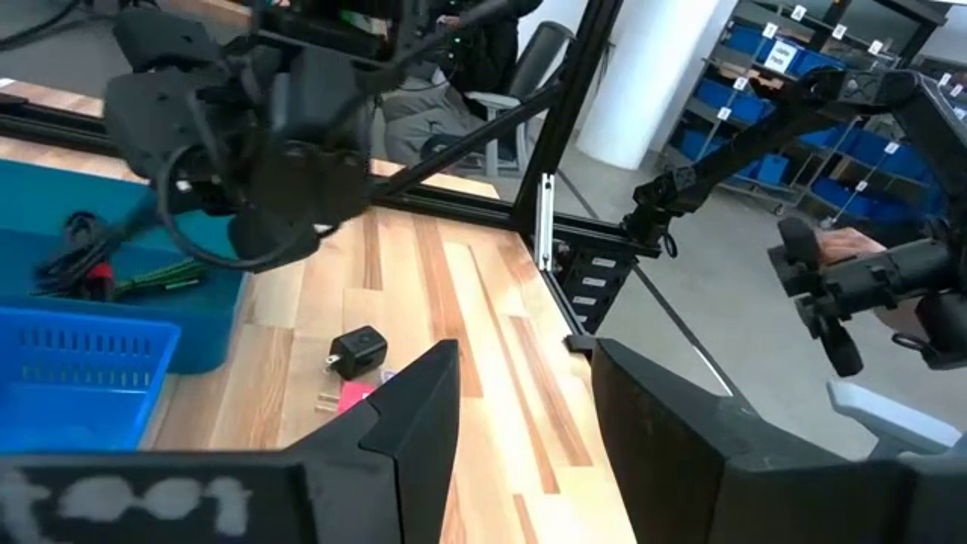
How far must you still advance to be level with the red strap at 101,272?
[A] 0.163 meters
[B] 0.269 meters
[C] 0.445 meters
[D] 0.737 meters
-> [B]
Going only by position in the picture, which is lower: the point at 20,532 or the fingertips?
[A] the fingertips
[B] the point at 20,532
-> [B]
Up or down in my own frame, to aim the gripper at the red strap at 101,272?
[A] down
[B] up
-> [A]
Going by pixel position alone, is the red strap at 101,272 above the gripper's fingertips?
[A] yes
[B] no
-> [A]
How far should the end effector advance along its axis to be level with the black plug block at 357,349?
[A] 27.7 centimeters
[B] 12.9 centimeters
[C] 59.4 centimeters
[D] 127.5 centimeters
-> [A]
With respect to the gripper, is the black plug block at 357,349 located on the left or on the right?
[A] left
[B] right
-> [A]
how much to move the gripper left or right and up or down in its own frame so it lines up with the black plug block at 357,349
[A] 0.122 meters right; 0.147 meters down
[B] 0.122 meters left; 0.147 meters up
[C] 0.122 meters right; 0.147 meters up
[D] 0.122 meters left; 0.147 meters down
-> [D]
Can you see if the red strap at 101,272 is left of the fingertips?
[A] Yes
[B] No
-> [A]
